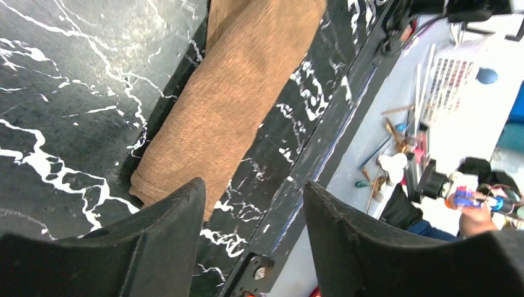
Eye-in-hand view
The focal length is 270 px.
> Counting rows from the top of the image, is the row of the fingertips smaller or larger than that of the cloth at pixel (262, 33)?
larger
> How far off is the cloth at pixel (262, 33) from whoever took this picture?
20.0 cm
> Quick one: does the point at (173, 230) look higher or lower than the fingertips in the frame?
lower
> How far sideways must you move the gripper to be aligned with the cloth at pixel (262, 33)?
right by 0.7 cm
